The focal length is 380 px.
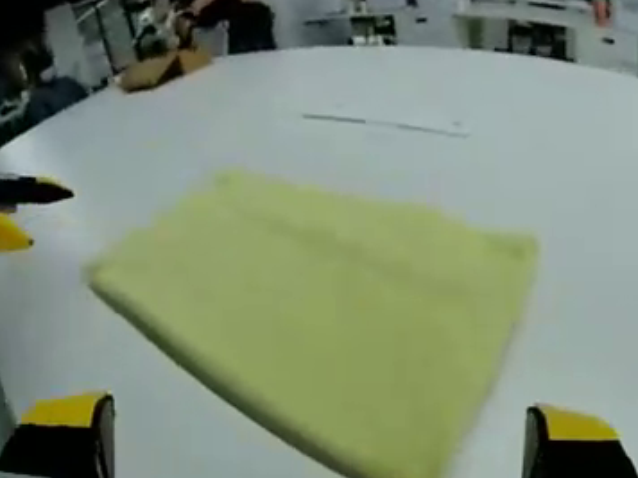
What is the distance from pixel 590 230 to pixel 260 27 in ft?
5.650

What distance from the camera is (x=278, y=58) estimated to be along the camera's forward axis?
1078 millimetres

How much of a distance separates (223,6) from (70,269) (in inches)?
58.17

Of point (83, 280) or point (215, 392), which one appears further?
point (83, 280)

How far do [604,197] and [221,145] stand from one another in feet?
1.714

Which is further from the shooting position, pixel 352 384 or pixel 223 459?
pixel 352 384

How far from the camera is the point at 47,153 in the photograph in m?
0.847

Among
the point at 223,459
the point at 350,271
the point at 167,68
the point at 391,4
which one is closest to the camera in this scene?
the point at 223,459

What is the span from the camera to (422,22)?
6.874 feet

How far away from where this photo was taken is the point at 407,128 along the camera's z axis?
0.498m

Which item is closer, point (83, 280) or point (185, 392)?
point (185, 392)

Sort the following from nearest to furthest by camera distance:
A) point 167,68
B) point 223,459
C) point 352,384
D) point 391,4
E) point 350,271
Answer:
point 223,459, point 352,384, point 350,271, point 167,68, point 391,4

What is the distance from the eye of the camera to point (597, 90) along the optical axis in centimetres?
53.6

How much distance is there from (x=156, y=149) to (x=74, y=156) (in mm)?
291

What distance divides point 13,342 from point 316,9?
301.2 centimetres

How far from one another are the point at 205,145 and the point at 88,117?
804mm

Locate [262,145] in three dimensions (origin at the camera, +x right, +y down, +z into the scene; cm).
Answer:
(-8.1, -13.4, 53.1)

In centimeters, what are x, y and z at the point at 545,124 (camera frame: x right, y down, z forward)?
(31.6, -15.7, 44.4)

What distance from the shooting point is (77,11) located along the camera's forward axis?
141.00 inches

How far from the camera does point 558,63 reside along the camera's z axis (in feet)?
2.287

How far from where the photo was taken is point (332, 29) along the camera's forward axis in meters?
2.874

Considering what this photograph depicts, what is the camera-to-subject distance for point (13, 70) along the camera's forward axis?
318.0cm

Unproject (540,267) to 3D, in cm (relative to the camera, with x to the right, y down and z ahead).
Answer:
(17.2, 2.3, 26.1)
